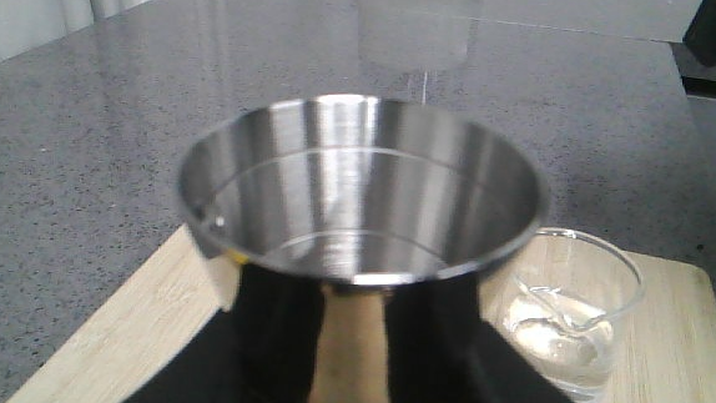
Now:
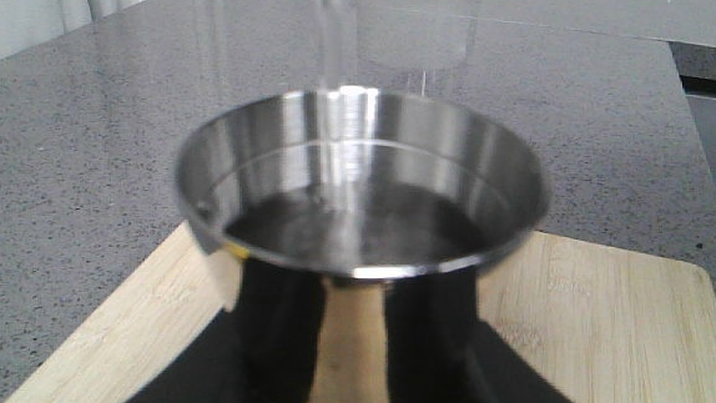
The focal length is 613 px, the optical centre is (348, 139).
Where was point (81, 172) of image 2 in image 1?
[83, 173]
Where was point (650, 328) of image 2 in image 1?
[650, 330]
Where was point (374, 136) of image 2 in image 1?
[374, 144]
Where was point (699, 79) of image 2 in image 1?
[700, 80]
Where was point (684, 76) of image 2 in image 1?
[685, 77]
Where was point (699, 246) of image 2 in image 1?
[699, 247]
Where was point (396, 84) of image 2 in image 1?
[396, 85]
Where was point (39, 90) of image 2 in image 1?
[41, 91]
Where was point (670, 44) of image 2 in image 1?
[671, 45]
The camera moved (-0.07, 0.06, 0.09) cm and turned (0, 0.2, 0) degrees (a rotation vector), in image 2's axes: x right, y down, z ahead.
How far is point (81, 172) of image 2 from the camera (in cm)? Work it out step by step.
Same point in image 1: (83, 173)
Lens distortion: small
Corrected for the turn = (83, 173) rotated by (0, -0.2, 0) degrees = (80, 173)
Disparity in x = 80 - 81 = -1 px, too small to triangulate
Depth ≈ 42.6 cm
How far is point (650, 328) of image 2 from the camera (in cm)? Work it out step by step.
Same point in image 1: (650, 330)
Lens distortion: small
Corrected for the turn = (650, 330) rotated by (0, -0.2, 0) degrees = (647, 330)
Disparity in x = 647 - 650 = -3 px, too small to triangulate
Depth ≈ 28.8 cm
